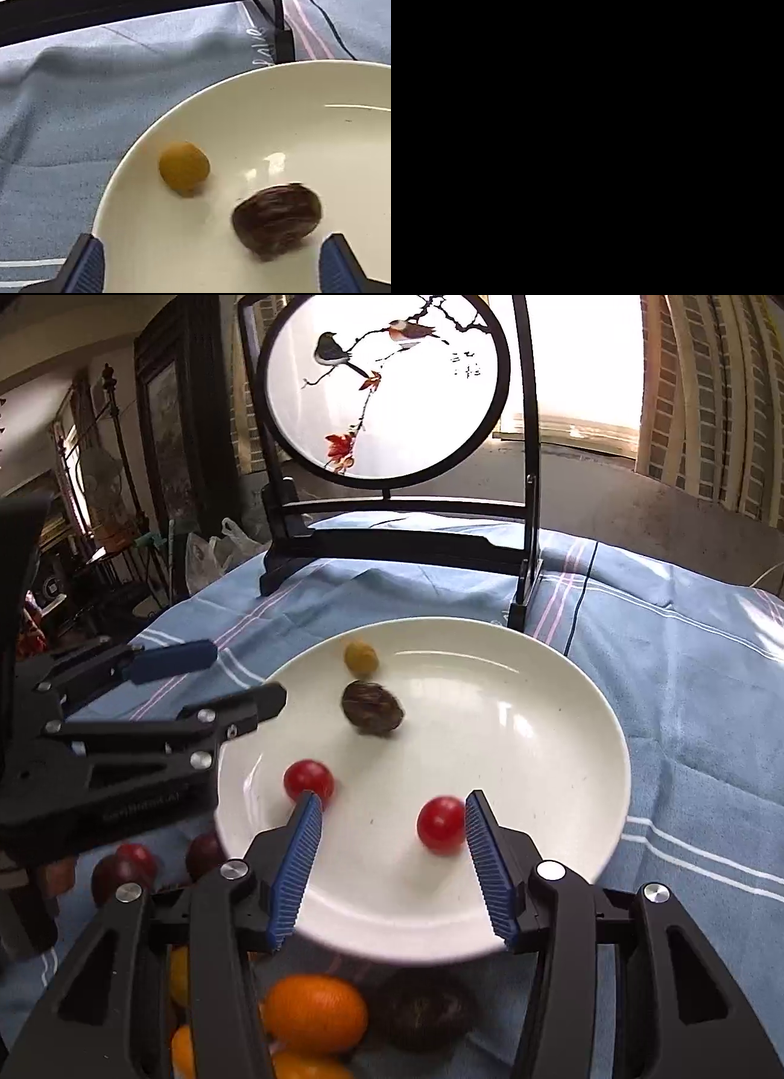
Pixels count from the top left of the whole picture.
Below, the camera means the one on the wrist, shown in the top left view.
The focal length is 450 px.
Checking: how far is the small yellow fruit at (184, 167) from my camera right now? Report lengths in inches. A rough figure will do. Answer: Approx. 9 inches.
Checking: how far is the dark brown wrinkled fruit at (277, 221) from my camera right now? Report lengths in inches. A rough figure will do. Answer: Approx. 8 inches.
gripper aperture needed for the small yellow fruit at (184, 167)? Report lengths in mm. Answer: Approx. 28 millimetres.
